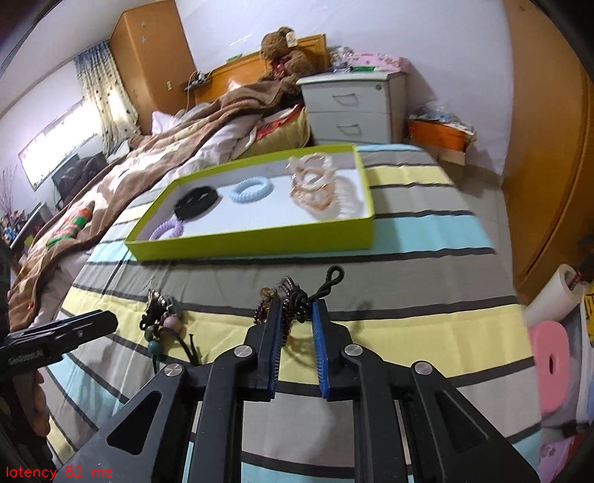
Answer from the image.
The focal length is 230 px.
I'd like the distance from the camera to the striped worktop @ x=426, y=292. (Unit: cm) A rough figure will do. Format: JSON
{"value_cm": 14}
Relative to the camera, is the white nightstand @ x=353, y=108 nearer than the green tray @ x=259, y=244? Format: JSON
{"value": false}
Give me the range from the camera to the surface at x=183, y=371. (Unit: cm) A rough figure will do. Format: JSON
{"value_cm": 6}
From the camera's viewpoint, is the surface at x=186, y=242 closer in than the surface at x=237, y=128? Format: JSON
{"value": true}
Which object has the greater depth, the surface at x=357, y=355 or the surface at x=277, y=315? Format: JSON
{"value": "surface at x=277, y=315"}
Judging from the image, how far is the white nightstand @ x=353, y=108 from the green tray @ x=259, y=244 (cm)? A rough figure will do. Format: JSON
{"value_cm": 88}
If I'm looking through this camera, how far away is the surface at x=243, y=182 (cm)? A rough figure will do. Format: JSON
{"value_cm": 30}
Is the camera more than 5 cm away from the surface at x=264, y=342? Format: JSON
{"value": true}
